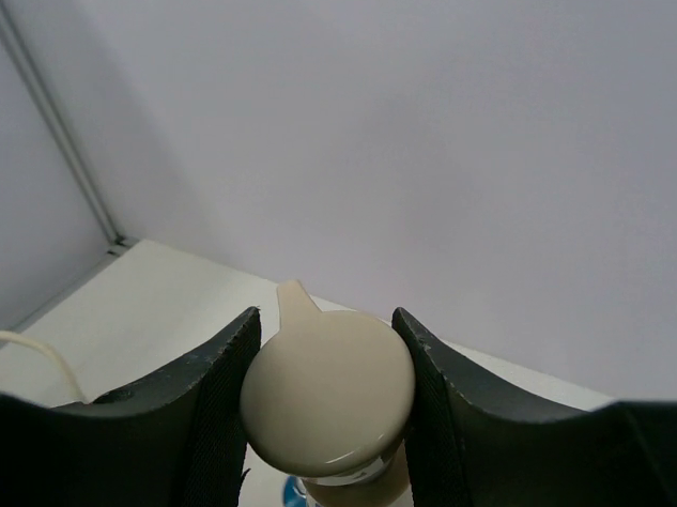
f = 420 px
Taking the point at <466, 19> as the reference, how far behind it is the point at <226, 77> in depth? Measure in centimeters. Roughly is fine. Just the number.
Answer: 16
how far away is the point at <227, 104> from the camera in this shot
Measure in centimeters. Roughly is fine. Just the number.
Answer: 57
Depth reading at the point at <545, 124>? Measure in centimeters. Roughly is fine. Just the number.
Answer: 40
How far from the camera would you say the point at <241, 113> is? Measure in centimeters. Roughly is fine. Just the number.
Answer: 57
